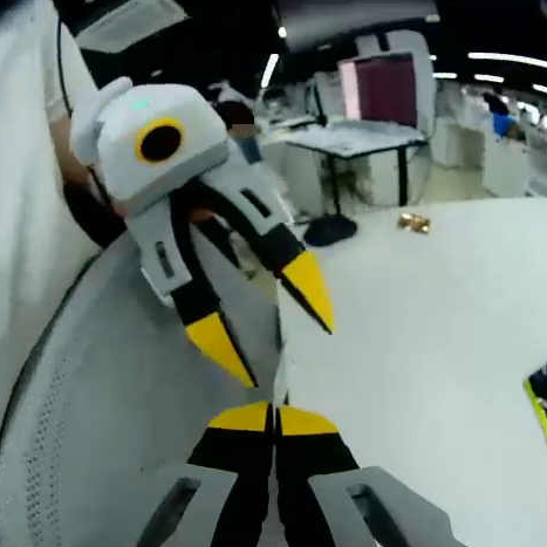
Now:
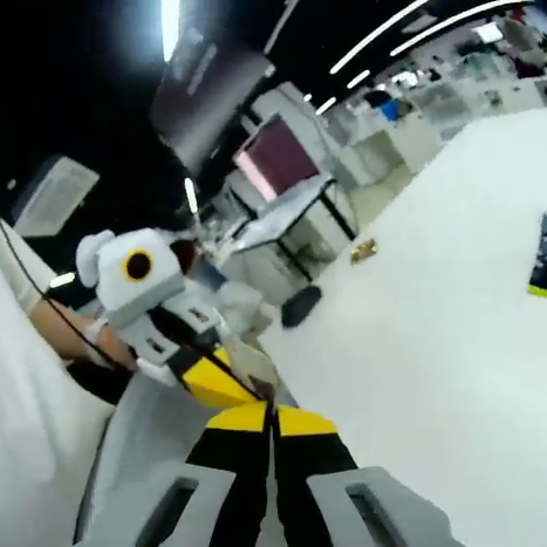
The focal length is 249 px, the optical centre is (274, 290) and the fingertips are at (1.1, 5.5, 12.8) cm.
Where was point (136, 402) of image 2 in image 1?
[122, 256]
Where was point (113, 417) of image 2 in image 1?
[96, 261]
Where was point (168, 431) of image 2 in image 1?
[144, 302]
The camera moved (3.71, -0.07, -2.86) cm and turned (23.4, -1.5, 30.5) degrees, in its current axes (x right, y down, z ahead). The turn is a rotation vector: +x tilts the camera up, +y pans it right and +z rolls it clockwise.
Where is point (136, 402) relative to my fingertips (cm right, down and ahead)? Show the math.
Same point in image 1: (122, 256)
Lens distortion: too large to triangulate
Depth ≈ 20.1 cm
Right of the camera ≈ -13.8 cm
Down from the camera ≈ 11.2 cm
Offset = (right, down, depth) - fingertips = (-13.8, 11.2, 20.1) - (1.1, 5.5, 12.8) = (-14.9, 5.7, 7.3) cm
Between the fingers? no
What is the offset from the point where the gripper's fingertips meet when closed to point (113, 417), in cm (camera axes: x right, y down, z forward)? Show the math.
Same point in image 1: (96, 261)
Lens distortion: too large to triangulate
Depth ≈ 17.5 cm
Right of the camera ≈ -15.3 cm
Down from the camera ≈ 12.0 cm
Offset = (right, down, depth) - fingertips = (-15.3, 12.0, 17.5) - (1.1, 5.5, 12.8) = (-16.4, 6.5, 4.7) cm
Between the fingers? no
